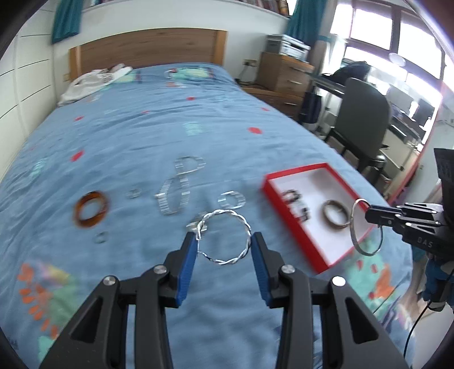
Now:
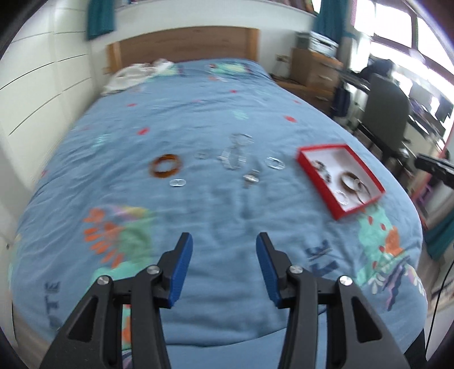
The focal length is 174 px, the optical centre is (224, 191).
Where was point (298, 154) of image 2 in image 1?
[265, 183]
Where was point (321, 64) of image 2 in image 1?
[292, 68]
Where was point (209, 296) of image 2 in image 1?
out of view
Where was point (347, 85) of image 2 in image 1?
[318, 90]
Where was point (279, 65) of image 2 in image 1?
[245, 70]
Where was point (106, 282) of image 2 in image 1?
on the gripper
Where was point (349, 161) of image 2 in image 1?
[331, 185]
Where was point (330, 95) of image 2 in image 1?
[299, 100]
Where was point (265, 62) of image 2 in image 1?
[231, 66]
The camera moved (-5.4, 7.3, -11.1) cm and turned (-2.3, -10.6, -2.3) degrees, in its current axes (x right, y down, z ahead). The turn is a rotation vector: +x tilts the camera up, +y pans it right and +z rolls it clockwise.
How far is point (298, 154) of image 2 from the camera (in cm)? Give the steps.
Same point in image 1: (265, 183)
Lens distortion: too large to triangulate
Depth ≈ 41.6 cm
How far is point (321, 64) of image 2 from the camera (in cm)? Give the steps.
Same point in image 1: (292, 68)
Lens distortion: too large to triangulate
Depth ≈ 126.2 cm
